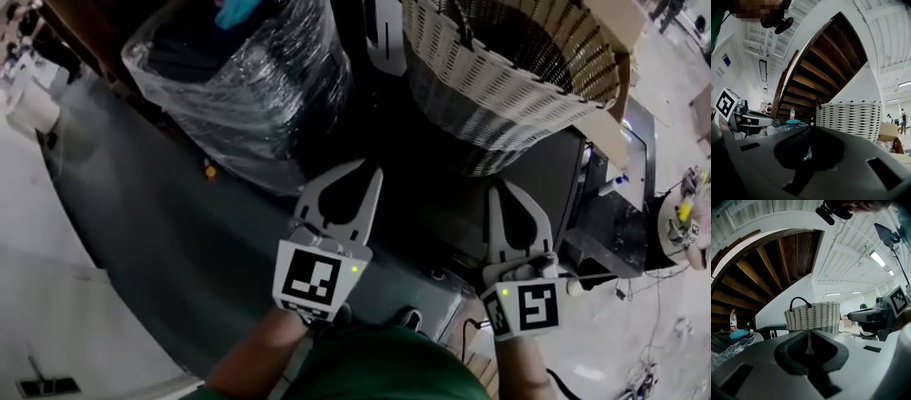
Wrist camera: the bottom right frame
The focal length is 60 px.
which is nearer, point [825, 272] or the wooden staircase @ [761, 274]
wooden staircase @ [761, 274]
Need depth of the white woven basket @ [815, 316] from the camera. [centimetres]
29.9
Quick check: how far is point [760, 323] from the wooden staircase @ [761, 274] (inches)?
52.7
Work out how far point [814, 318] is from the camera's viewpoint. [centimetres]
29.9
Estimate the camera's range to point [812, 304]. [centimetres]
30.6
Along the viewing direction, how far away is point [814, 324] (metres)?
0.294
